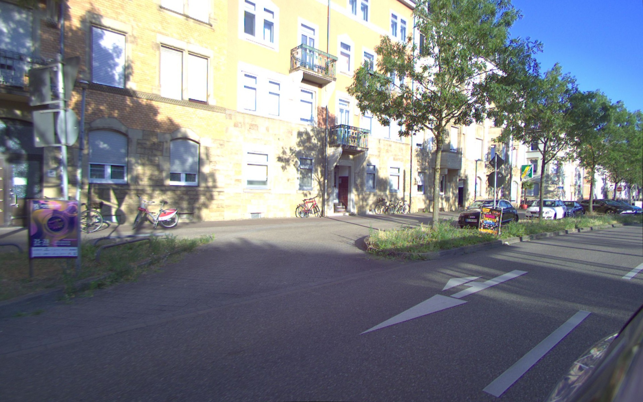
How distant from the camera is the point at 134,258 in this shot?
6575mm

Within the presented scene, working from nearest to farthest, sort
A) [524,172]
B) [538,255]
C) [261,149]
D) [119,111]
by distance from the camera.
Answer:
1. [538,255]
2. [119,111]
3. [261,149]
4. [524,172]

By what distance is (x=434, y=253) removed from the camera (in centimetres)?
827

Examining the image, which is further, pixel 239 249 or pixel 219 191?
pixel 219 191

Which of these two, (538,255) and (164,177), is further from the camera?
(164,177)

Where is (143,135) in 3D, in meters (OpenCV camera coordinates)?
(-6.90, -2.35, 13.17)

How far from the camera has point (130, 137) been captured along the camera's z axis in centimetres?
1289

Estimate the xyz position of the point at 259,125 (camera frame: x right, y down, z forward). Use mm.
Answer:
(-2906, -3430, 16619)

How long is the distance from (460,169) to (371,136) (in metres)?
11.1

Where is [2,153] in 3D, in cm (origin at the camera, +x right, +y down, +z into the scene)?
(-1012, -136, 1069)

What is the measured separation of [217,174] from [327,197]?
22.6 ft

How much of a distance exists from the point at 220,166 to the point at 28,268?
32.7 feet

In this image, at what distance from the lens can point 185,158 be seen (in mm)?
14476

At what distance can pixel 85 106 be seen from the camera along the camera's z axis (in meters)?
11.9

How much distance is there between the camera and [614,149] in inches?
990

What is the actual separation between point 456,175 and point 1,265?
100 feet

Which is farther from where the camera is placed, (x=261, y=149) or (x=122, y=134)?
(x=261, y=149)

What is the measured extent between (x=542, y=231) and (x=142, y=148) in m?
16.2

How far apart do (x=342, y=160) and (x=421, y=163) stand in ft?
28.9

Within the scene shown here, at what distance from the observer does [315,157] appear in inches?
752

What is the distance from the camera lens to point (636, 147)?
25672 mm

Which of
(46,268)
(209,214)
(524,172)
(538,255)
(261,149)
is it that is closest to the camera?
(46,268)

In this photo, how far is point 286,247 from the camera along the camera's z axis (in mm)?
8987
